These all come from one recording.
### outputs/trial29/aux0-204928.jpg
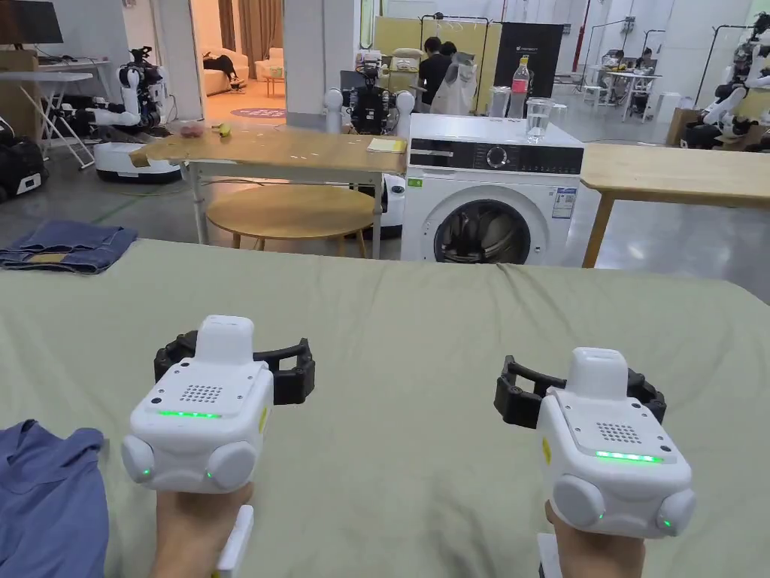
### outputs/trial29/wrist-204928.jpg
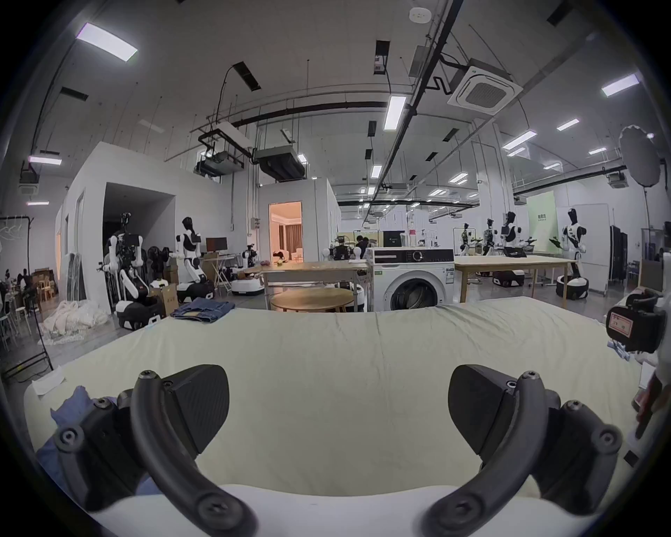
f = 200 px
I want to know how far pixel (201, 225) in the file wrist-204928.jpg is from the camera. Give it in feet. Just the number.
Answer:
14.7
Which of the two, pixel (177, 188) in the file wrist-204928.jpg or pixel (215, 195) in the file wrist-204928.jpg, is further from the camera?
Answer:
pixel (215, 195) in the file wrist-204928.jpg
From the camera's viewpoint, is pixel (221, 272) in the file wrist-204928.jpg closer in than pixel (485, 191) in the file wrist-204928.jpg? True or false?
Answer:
True.
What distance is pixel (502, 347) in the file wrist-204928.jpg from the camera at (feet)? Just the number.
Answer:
1.4
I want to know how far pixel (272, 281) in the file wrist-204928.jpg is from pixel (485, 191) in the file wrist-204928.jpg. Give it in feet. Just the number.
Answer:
22.9
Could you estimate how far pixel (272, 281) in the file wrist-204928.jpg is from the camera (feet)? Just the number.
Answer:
5.1
